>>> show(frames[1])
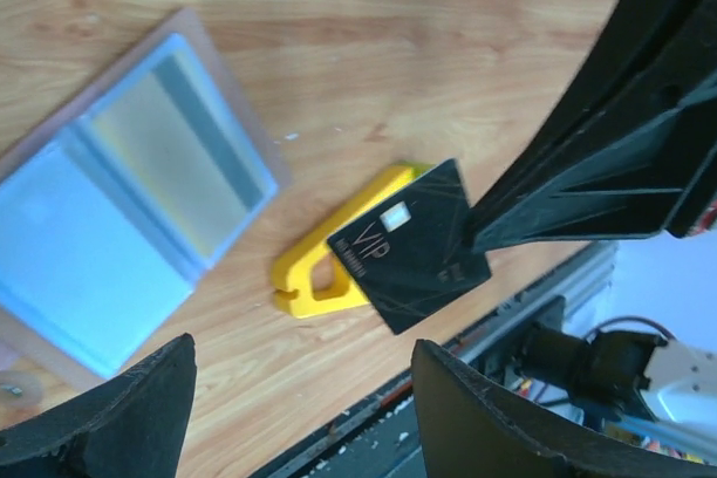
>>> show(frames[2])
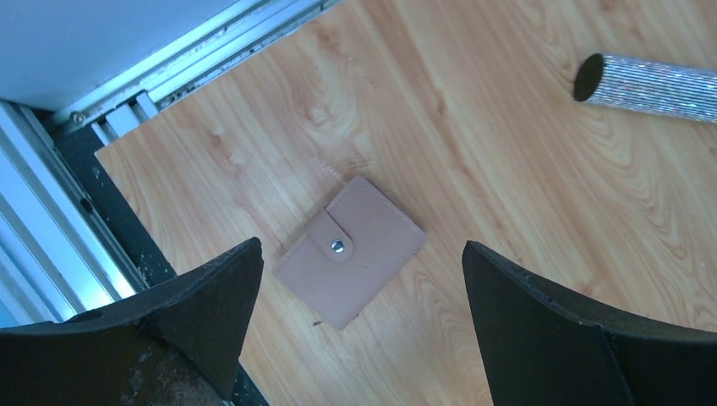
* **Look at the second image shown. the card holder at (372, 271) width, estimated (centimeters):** 10.5
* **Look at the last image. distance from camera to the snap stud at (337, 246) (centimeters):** 28.6
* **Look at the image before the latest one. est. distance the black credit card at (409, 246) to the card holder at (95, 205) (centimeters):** 13.2
